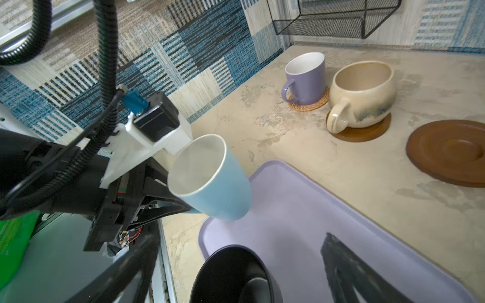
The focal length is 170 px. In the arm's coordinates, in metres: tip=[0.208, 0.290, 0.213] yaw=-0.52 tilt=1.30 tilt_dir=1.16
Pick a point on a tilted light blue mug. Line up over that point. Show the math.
Tilted light blue mug: at (218, 183)
Going straight down, the gripper lands at: (297, 300)
Gap right in the image ~ -0.039 m
Gap up in the image ~ 0.077 m
Image right, in the arm's axes = (cos(yaw), sin(yaw)) = (cos(-0.52), sin(-0.52)) = (0.868, -0.497)
Image up, in the arm's axes = (-sin(yaw), cos(yaw)) = (0.497, 0.868)
Move = gap right * image right + gap up * image up = -0.039 * (0.868, -0.497) + 0.077 * (0.497, 0.868) = (0.004, 0.086) m
Target = tip + move = (0.208, 0.290) + (0.004, 0.086) = (0.212, 0.376) m
Distance to move = sqrt(0.004**2 + 0.086**2) = 0.086 m
Lined up to begin with (within 0.02 m)? 0.086 >= 0.02, so no
